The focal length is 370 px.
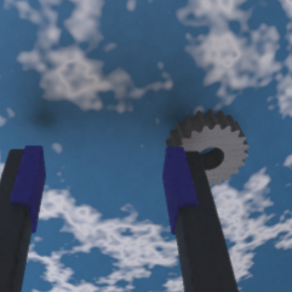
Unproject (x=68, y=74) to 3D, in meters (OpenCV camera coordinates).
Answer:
(-0.031, -0.029, 0.145)

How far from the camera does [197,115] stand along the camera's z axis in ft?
0.536

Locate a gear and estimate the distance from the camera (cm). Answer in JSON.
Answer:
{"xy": [212, 135], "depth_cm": 15.8}

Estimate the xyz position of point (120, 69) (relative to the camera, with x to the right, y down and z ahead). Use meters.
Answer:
(-0.010, -0.031, 0.147)

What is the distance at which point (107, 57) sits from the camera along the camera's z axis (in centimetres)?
14.3

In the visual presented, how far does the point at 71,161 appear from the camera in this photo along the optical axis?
0.173 meters

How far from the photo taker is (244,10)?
0.137m

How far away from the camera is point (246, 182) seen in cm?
19.7

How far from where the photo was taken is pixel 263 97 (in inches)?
6.46

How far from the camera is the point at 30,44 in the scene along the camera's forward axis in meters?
0.135

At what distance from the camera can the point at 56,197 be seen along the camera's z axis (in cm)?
18.6
